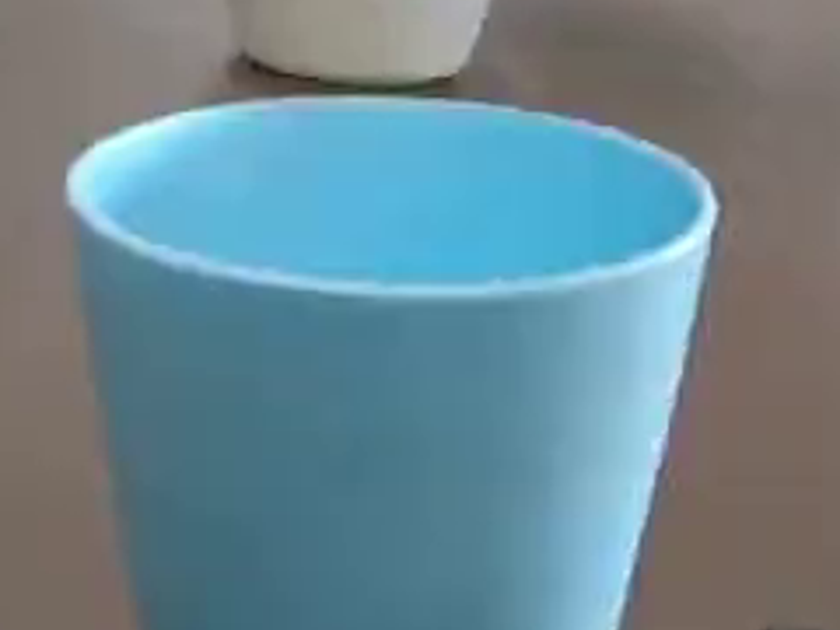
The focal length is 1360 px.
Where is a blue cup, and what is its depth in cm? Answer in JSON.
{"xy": [386, 484], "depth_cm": 13.5}
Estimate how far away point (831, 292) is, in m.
0.380
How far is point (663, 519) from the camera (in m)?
0.258
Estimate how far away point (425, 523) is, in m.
0.137
